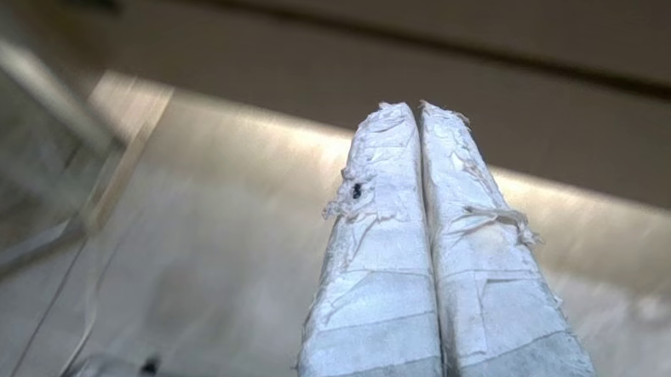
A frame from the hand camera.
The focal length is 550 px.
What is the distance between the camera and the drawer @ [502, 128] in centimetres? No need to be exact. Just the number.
71

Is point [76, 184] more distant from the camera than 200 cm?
no

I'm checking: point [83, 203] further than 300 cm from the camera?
no

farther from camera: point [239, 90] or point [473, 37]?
point [239, 90]

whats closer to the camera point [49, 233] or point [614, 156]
point [614, 156]

